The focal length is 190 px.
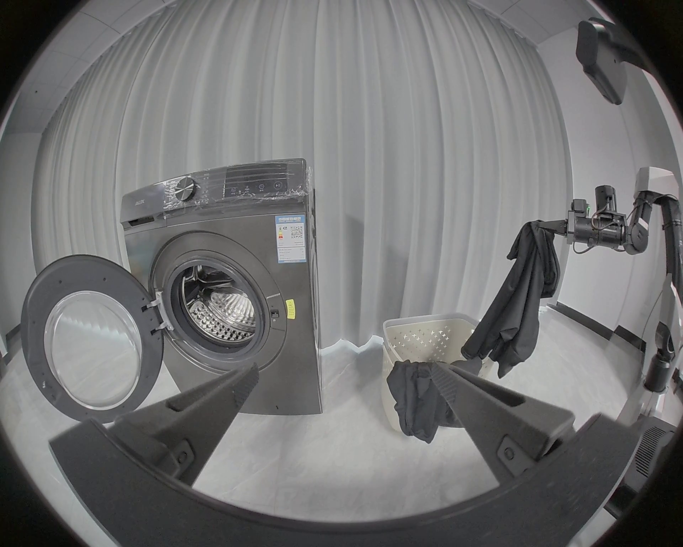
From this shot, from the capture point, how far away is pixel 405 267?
0.910 m

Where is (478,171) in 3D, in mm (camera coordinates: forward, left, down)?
(783, -749, -552)

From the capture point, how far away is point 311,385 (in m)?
0.550

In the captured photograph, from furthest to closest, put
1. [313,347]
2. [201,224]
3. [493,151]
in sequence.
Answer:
[493,151] > [313,347] > [201,224]

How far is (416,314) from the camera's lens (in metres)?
1.000

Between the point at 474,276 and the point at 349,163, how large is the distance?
3.156 ft

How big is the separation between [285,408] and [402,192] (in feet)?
3.448

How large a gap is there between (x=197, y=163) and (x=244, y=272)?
75.0 cm

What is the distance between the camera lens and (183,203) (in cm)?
35.2

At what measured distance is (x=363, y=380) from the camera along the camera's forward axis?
31.62 inches

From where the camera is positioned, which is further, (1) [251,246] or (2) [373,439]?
(2) [373,439]

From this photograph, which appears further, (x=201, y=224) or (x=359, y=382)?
(x=359, y=382)

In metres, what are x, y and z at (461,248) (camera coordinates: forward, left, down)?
(0.915, -0.675, -0.135)

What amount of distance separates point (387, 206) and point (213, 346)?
0.943 meters

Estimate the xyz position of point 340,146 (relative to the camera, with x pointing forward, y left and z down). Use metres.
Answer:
(0.778, 0.004, -0.607)

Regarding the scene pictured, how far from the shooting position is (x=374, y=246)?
898 millimetres

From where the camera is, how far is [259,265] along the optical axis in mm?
432

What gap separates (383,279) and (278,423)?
831mm

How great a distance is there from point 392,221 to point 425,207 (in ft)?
0.617

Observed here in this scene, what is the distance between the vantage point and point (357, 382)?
793mm

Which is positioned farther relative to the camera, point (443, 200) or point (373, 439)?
point (443, 200)

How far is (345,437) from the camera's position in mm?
522

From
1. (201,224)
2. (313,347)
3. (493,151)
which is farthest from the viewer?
(493,151)
